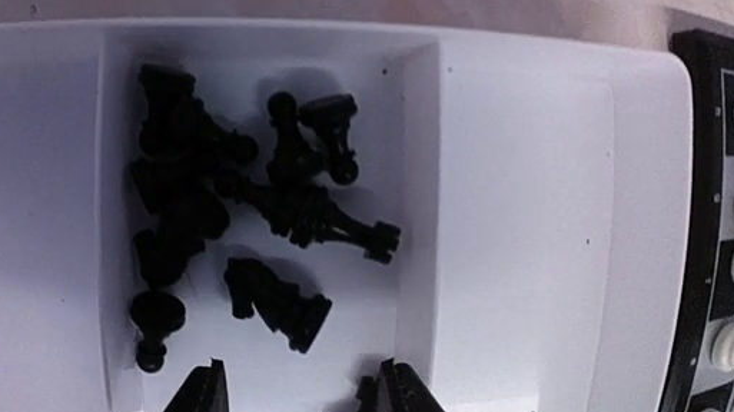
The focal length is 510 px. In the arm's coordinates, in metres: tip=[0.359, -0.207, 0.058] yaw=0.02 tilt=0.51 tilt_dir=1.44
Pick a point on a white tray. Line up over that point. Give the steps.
White tray: pixel (527, 160)
Going straight down, the gripper lands at: (287, 326)
Offset right in the image ~ 0.077 m
Offset up in the image ~ 0.044 m
Image right, in the arm's axes = (cos(yaw), sin(yaw)) = (cos(0.02), sin(0.02)) = (1.000, 0.020)
Image up, in the arm's axes = (-sin(yaw), cos(yaw)) = (-0.020, 1.000)
Move = offset right * image right + offset up * image up = 0.077 * (1.000, 0.020) + 0.044 * (-0.020, 1.000) = (0.076, 0.046) m
New position = tip + move = (0.359, -0.207) + (0.076, 0.046) = (0.435, -0.161) m
Distance to move = sqrt(0.076**2 + 0.046**2) = 0.089 m
Lined up before moving (within 0.02 m)? 0.089 >= 0.02, so no
